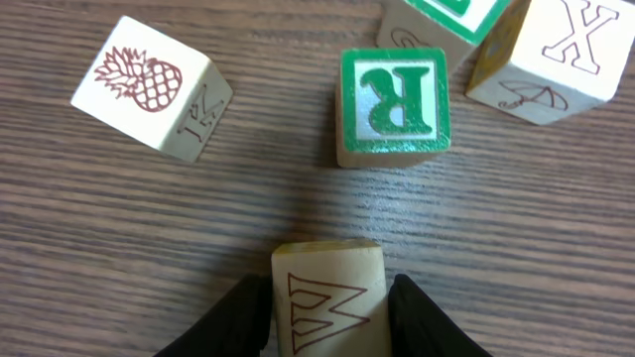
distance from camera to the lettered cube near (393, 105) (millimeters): 88
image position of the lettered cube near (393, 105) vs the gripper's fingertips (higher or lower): higher
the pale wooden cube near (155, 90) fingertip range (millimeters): 74
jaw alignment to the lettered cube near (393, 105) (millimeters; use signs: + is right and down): [21, -52]
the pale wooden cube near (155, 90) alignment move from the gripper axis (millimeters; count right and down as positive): [-45, -55]
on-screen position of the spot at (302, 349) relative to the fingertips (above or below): below
